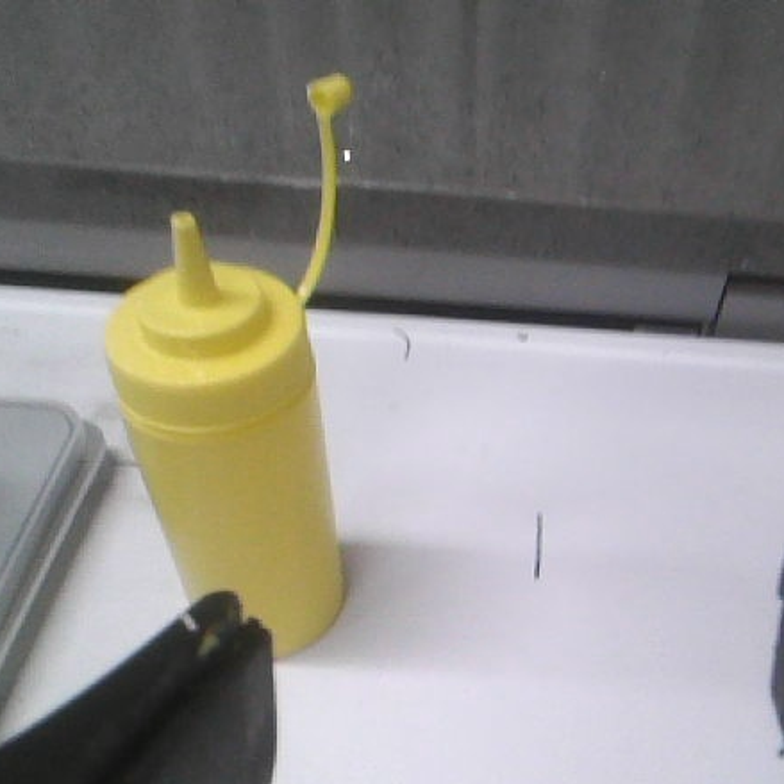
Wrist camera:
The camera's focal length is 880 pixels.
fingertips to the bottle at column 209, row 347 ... 17.4 centimeters
